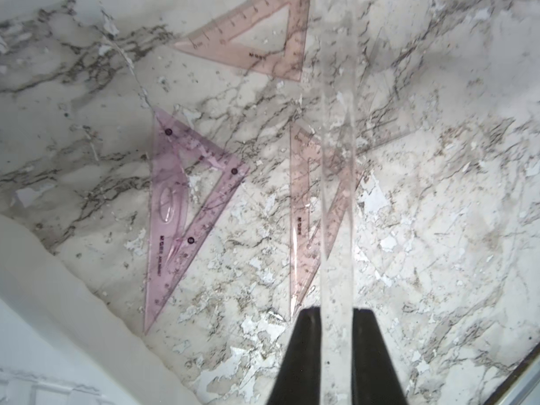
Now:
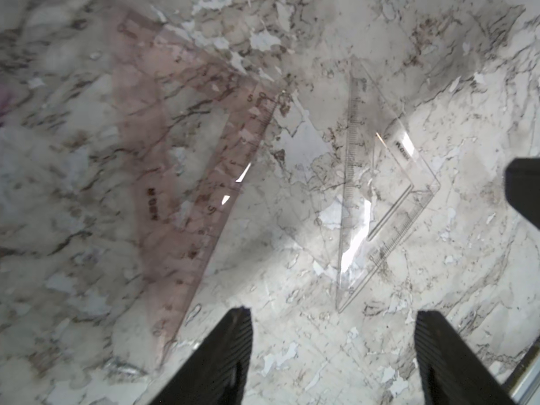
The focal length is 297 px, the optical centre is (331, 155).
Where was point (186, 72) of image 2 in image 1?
[322, 158]
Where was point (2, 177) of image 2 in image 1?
[240, 206]
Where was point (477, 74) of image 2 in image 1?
[480, 161]
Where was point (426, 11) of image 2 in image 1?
[449, 123]
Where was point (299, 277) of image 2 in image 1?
[367, 279]
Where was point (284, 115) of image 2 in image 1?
[365, 182]
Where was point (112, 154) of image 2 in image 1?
[284, 198]
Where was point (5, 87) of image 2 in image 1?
[247, 164]
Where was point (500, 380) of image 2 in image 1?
[497, 382]
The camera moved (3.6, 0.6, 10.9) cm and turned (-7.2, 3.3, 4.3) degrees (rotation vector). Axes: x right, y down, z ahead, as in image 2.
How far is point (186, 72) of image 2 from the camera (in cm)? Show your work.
In image 1: (322, 158)
Lens distortion: small
Corrected for the turn = (322, 158) rotated by (7.2, -3.3, -4.3) degrees = (304, 122)
Disparity in x = 304 - 186 = 118 px
Pixels from centre = 304 - 331 = -27 px
Depth = (focal length * move right - pixels from centre * move ahead) / disparity = (297 * 3.6 - (-27) * 10.9) / 118 = (1069.2 - (-294.3)) / 118 = 1363.5 / 118 = 11.6 cm
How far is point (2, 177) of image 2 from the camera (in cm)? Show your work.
In image 1: (240, 206)
Lens distortion: small
Corrected for the turn = (240, 206) rotated by (7.2, -3.3, -4.3) degrees = (225, 176)
Disparity in x = 225 - 2 = 223 px
Pixels from centre = 225 - 331 = -106 px
Depth = (focal length * move right - pixels from centre * move ahead) / disparity = (297 * 3.6 - (-106) * 10.9) / 223 = (1069.2 - (-1155.4)) / 223 = 2224.6 / 223 = 10.0 cm
